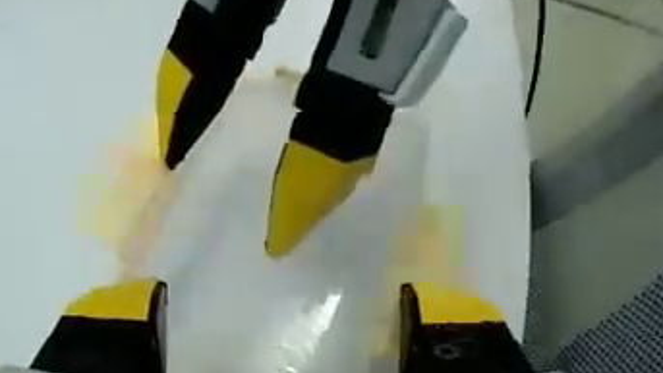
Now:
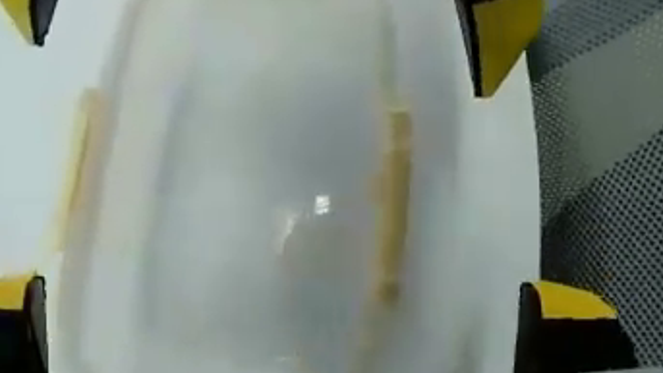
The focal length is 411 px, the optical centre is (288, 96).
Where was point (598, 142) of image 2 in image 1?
[588, 281]
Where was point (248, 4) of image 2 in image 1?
hidden
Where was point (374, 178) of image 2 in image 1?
[385, 289]
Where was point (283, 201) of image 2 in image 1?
[303, 294]
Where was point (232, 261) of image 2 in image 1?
[247, 335]
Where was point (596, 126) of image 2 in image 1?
[588, 268]
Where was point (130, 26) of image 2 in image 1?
hidden
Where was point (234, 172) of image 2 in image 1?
[267, 262]
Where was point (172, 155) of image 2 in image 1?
[216, 236]
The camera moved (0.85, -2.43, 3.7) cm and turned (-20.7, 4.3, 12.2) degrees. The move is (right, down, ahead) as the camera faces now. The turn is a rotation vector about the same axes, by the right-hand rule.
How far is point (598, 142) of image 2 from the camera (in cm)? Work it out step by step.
Match in image 1: (588, 281)
Lens distortion: too large to triangulate
Depth by eye ≈ 17.8 cm
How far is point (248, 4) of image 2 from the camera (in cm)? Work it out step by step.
Match in image 1: hidden, so can't triangulate
Depth by eye ≈ 23.2 cm
